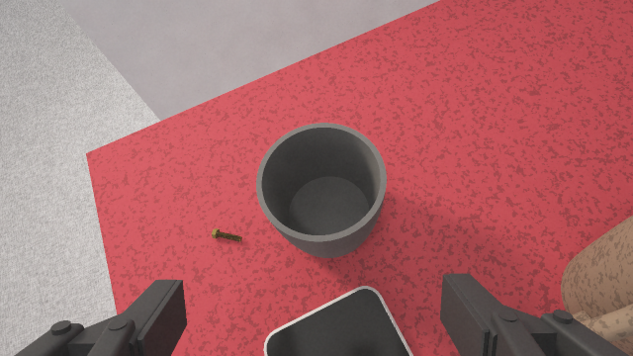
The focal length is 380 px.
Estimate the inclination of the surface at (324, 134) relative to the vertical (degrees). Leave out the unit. 1
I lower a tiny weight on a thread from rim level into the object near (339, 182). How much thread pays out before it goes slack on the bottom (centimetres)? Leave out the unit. 5.6
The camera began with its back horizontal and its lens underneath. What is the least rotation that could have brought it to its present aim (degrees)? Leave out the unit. 26
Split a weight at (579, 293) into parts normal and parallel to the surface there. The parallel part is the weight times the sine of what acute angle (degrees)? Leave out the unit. 85
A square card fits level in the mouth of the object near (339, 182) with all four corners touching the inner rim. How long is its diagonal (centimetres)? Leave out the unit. 6.6
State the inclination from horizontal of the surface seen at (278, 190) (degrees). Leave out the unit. 84
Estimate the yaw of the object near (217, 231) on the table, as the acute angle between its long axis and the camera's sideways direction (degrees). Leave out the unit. 14
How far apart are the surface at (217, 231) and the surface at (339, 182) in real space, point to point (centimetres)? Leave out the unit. 9.2
